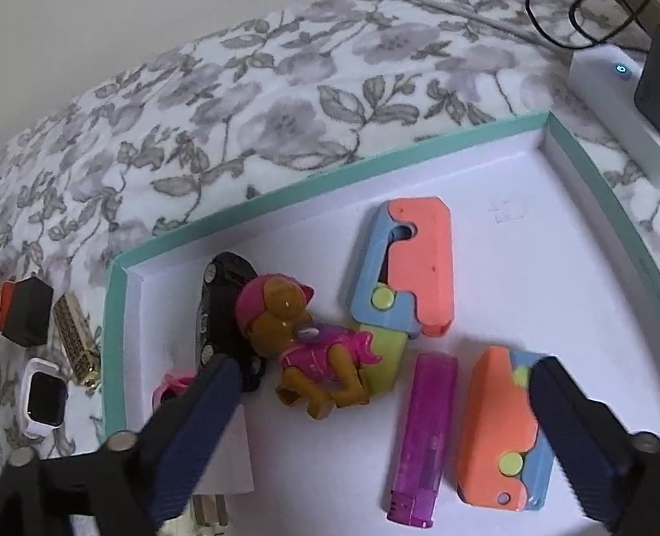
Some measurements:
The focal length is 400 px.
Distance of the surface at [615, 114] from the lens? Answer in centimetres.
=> The surface at [615, 114] appears at a camera distance of 19.6 centimeters.
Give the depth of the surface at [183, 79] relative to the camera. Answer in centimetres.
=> From the viewpoint of this photo, the surface at [183, 79] is 37.2 centimeters away.
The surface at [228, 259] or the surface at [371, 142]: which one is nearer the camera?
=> Between the surface at [228, 259] and the surface at [371, 142], the one that comes first in depth is the surface at [228, 259].
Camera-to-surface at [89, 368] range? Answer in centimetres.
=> The range from the camera to the surface at [89, 368] is 22.9 centimeters.
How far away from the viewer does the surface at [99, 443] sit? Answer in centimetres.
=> The range from the camera to the surface at [99, 443] is 21.8 centimeters.
